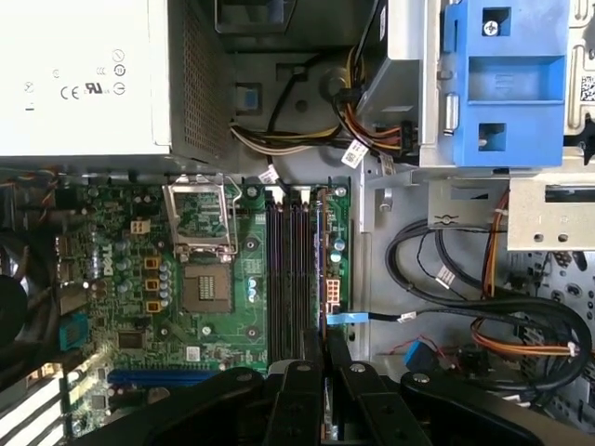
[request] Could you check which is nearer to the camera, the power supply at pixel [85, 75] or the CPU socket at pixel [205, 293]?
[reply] The power supply is in front.
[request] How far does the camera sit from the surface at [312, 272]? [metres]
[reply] It's about 0.300 m away.
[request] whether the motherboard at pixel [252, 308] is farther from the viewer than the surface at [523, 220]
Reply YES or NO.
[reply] YES
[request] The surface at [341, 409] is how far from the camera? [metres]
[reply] The depth is 0.110 m.
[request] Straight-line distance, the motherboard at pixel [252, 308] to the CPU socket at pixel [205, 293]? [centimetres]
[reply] That's roughly 4.1 cm.
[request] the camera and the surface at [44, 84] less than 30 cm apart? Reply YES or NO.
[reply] YES
